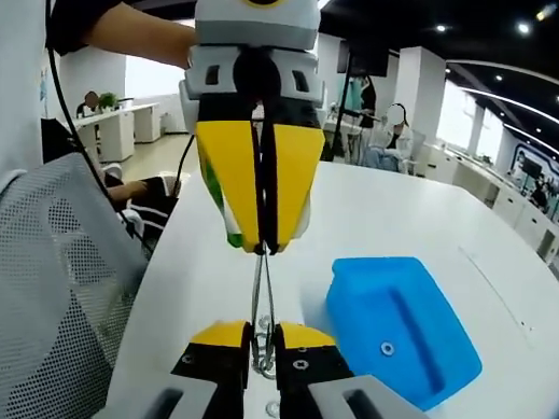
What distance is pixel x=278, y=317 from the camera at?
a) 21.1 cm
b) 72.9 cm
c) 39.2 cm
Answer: a
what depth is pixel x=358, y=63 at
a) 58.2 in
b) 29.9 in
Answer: a
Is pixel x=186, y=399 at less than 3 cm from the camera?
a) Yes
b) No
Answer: b
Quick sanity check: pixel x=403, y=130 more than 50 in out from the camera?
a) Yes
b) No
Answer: a
